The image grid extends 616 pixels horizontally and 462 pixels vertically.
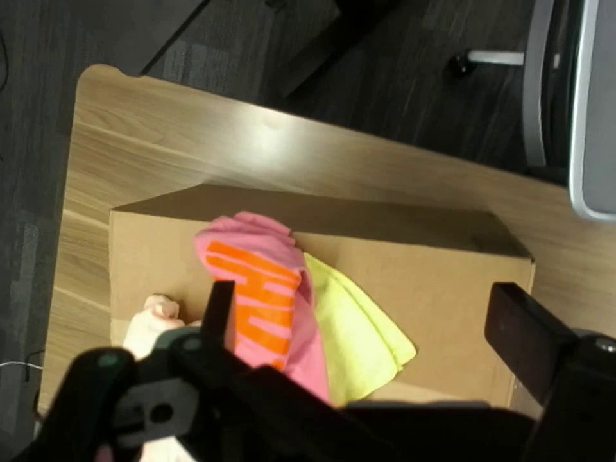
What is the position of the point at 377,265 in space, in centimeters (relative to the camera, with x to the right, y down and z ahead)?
(7.1, 3.5, 49.0)

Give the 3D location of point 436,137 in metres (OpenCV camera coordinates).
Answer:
(0.378, -0.276, 1.426)

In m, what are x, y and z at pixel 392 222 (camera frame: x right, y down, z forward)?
(0.103, -0.011, 0.588)

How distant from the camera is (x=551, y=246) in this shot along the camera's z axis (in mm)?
709

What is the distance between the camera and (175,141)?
0.81 m

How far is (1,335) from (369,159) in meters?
2.11

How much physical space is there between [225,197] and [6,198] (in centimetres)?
167.5

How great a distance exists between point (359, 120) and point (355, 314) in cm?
106.9

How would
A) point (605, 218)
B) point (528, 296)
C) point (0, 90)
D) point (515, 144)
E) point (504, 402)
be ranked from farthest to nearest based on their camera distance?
point (0, 90) → point (515, 144) → point (504, 402) → point (605, 218) → point (528, 296)

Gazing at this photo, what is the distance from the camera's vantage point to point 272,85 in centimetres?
149.7

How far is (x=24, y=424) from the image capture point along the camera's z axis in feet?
7.18

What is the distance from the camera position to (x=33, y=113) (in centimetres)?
177.2

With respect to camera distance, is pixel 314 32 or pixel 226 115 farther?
pixel 314 32

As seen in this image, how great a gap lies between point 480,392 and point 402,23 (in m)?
1.19

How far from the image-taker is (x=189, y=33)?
4.991ft

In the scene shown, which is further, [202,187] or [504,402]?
[202,187]

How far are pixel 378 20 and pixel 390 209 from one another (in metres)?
0.86

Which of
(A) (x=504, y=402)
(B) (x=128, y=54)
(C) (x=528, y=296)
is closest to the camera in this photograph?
(C) (x=528, y=296)

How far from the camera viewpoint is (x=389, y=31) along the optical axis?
140.3cm

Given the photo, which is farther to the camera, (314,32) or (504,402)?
(314,32)

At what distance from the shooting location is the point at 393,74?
56.03 inches

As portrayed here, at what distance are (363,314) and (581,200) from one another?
224mm

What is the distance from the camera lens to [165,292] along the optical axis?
557 millimetres
